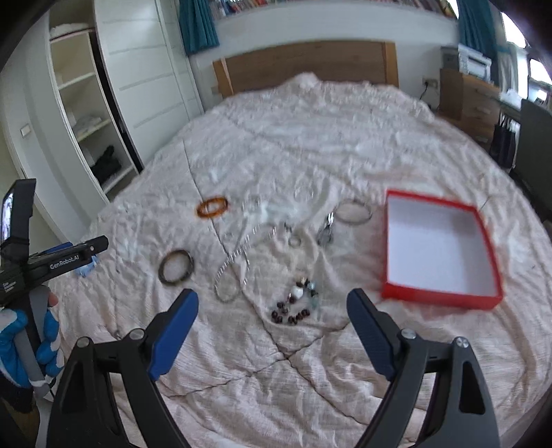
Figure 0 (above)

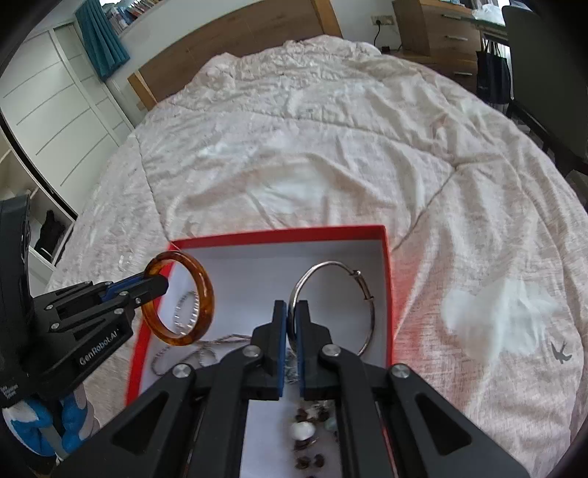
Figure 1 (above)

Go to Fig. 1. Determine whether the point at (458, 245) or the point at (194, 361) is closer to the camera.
point at (458, 245)
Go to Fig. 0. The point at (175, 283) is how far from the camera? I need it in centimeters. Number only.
33.9
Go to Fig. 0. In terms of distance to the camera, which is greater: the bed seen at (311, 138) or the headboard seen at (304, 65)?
headboard
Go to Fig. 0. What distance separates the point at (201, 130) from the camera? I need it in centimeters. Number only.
101.4
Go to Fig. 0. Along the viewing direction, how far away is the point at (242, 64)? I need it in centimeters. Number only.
139.2
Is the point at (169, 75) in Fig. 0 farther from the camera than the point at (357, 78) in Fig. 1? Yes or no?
Yes
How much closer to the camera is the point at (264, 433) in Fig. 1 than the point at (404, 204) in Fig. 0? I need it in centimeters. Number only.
21.7
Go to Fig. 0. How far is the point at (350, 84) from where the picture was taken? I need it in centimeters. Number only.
110.5
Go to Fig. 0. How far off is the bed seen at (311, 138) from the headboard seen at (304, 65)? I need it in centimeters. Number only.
124.0
